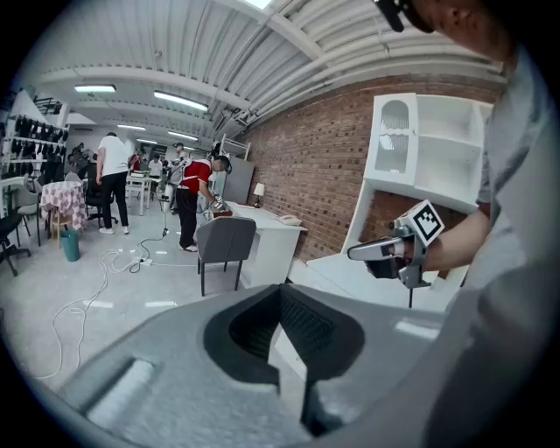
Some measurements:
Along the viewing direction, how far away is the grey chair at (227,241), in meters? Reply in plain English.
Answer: Along the camera's viewing axis, the grey chair at (227,241) is 0.88m out.
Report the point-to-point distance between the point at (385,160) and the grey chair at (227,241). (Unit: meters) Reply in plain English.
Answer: The segment joining the point at (385,160) and the grey chair at (227,241) has a length of 1.14m.
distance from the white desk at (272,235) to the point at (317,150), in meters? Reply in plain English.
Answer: The segment joining the white desk at (272,235) and the point at (317,150) has a length of 1.10m.
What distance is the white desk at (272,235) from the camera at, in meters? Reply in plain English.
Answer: From where the picture was taken, the white desk at (272,235) is about 1.16m away.
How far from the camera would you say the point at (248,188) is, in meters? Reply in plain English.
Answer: Looking through the camera, the point at (248,188) is about 2.62m away.
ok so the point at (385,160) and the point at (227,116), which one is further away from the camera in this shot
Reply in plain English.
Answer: In this photo, of the point at (385,160) and the point at (227,116), the more distant one is the point at (227,116).
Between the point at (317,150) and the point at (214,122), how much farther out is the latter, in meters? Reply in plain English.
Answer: Subtracting the depth of the point at (317,150) from that of the point at (214,122) gives 1.83m.
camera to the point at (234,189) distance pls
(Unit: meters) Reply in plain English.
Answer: The point at (234,189) is at a depth of 2.33m.
